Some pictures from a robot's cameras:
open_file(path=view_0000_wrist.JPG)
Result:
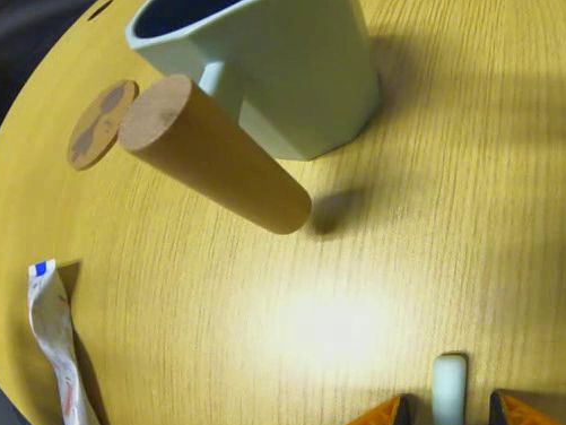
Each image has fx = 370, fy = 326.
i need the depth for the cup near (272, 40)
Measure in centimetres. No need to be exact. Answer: 10 centimeters
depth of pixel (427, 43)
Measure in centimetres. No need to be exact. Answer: 17 centimeters
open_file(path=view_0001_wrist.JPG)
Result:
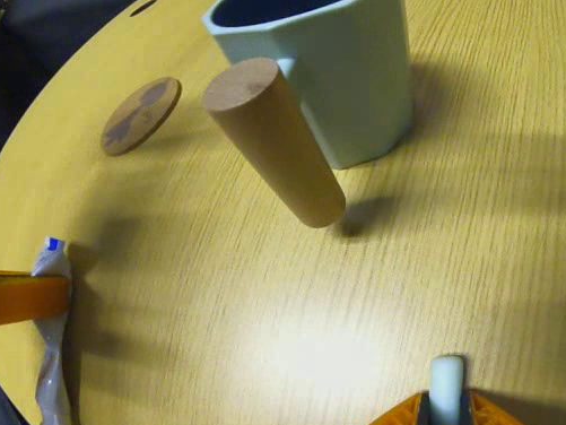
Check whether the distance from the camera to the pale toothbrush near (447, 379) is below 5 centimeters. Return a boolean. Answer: False
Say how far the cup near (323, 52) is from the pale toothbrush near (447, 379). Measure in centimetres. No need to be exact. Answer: 14 centimeters
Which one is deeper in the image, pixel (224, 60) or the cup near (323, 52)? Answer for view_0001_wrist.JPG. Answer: Pixel (224, 60)
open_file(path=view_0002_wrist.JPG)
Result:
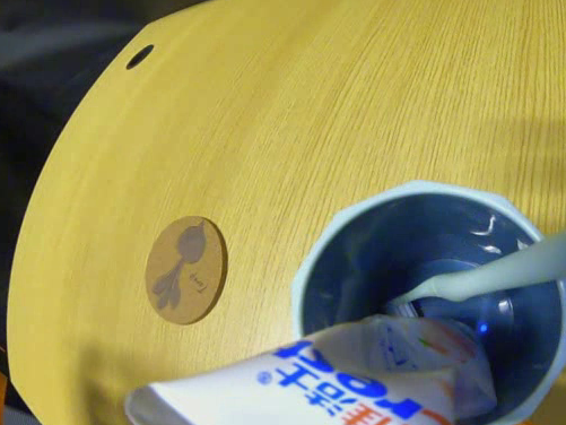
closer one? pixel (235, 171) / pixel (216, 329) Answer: Pixel (216, 329)
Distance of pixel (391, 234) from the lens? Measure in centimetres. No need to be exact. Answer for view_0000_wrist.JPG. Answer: 15 centimeters
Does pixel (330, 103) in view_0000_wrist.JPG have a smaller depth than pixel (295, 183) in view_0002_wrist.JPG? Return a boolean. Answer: True
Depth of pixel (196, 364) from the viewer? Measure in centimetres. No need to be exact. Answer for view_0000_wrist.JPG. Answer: 17 centimeters
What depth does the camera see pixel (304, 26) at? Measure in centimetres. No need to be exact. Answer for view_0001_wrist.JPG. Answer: 10 centimeters
